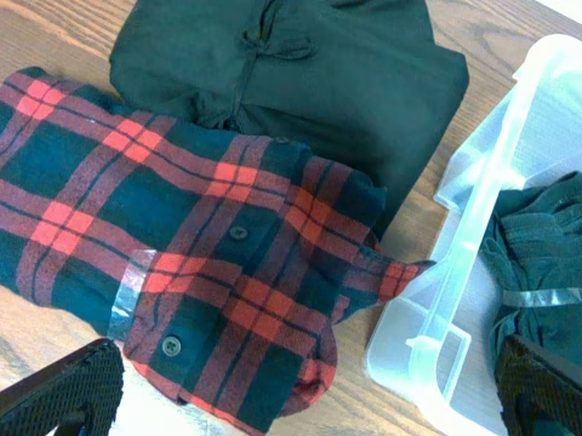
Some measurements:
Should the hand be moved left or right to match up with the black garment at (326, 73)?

right

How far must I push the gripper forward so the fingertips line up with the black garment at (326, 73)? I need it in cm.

27.5 centimeters

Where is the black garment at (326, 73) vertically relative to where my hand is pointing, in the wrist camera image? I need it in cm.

3.7 centimeters up

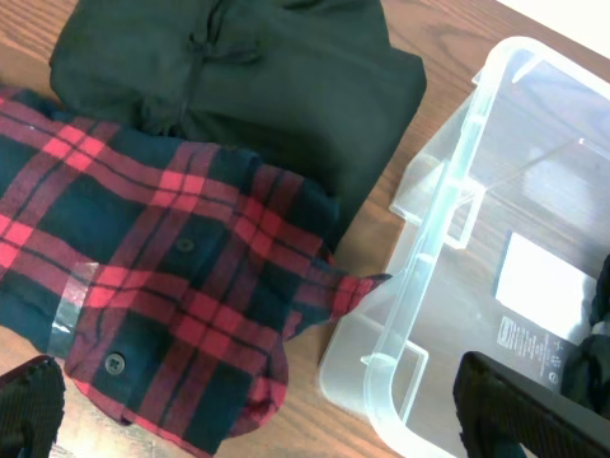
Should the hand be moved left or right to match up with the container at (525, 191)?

right

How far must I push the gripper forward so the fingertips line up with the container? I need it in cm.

27.4 centimeters

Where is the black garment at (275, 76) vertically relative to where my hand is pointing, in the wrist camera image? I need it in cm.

3.7 centimeters up

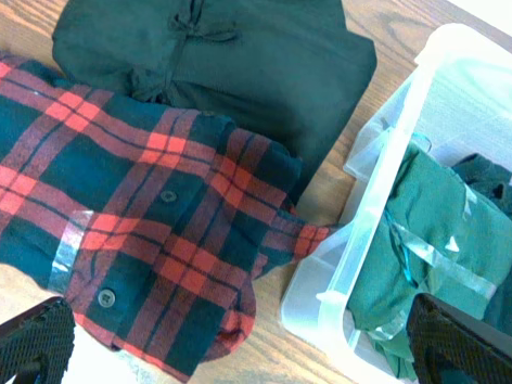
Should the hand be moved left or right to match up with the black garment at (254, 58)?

right

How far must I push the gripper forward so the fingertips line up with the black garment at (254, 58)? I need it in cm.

27.3 centimeters

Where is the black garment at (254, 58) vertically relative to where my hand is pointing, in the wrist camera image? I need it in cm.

3.8 centimeters up

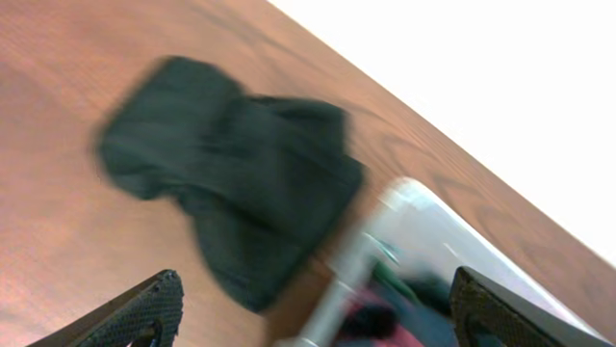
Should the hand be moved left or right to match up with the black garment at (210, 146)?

left

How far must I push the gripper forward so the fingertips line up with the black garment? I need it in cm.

24.8 centimeters

